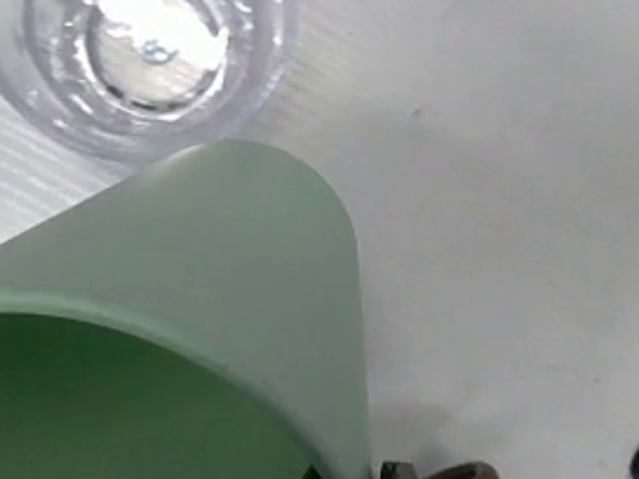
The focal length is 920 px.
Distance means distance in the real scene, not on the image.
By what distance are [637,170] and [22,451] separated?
0.275 metres

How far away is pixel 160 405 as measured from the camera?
7.53 inches

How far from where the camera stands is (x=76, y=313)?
111 mm

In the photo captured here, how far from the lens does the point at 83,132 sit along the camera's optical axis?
1.114 ft

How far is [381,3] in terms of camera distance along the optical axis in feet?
1.146

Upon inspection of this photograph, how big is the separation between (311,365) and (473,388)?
0.246m

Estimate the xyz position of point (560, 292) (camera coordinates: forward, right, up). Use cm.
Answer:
(36.3, 9.7, -2.1)

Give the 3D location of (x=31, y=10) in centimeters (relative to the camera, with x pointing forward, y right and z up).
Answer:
(33.6, -9.7, 7.6)

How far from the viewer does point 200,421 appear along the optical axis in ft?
0.624

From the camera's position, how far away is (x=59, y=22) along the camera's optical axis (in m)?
0.337

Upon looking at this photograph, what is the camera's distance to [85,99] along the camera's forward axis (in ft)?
1.114

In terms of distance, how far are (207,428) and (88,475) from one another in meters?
0.026

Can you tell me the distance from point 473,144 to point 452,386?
0.095 metres

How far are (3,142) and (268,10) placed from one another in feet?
0.340

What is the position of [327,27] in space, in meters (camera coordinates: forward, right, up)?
(0.347, 0.004, 0.076)

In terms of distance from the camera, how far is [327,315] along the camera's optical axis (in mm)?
155

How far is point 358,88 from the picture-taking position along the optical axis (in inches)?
13.77

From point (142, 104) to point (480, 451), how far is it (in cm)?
18.5
